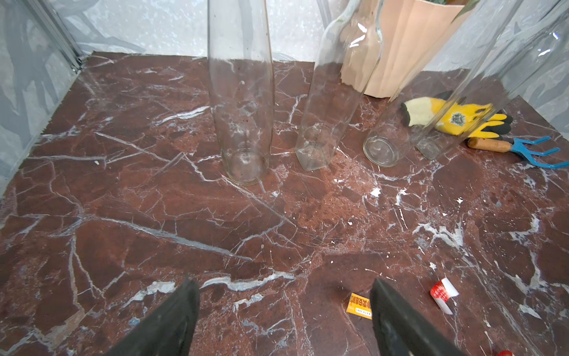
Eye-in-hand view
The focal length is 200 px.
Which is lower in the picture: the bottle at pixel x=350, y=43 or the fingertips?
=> The fingertips are lower in the picture.
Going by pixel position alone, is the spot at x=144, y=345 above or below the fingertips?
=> In the frame, the spot at x=144, y=345 is below the fingertips.
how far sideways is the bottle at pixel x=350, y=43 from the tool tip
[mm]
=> Probably 66 millimetres to the right.
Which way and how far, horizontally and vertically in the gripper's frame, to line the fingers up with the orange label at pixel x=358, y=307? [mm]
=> The gripper should go 93 millimetres to the right and 156 millimetres down.
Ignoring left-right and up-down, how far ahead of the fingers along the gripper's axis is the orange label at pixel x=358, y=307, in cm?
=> Approx. 8.9 centimetres.
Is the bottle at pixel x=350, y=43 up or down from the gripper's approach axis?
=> For pointing at the bottle at pixel x=350, y=43, the required vertical shift in the tool frame is up.
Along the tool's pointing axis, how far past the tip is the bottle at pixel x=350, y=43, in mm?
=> Approx. 166 millimetres.
